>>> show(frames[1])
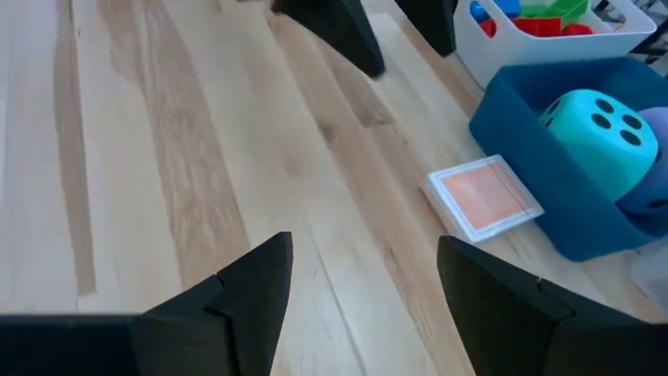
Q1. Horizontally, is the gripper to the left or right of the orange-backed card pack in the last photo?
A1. Left

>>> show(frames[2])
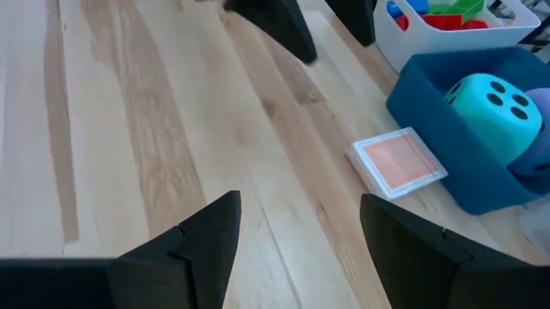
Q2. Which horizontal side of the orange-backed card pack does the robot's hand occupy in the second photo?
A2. Left

